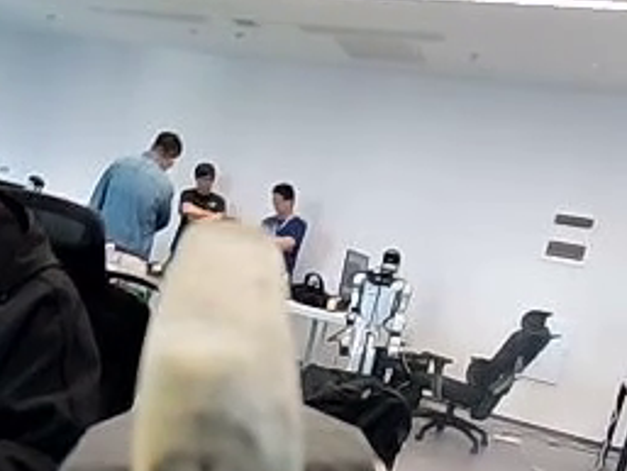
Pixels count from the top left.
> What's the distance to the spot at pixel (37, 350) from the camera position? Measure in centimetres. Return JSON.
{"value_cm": 89.5}
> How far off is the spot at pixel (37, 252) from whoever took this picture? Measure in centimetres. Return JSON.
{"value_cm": 95.8}
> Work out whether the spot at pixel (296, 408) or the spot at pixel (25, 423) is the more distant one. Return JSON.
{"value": "spot at pixel (25, 423)"}
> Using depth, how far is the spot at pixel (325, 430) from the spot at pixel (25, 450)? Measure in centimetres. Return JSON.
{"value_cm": 87.5}
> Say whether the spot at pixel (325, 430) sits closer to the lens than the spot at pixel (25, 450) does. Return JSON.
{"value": true}
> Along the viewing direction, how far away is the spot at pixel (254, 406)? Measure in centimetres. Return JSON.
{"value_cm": 5.8}
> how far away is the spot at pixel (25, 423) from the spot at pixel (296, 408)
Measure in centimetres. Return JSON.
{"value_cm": 90.4}
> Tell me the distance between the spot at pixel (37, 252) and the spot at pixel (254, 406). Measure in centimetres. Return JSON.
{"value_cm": 97.1}
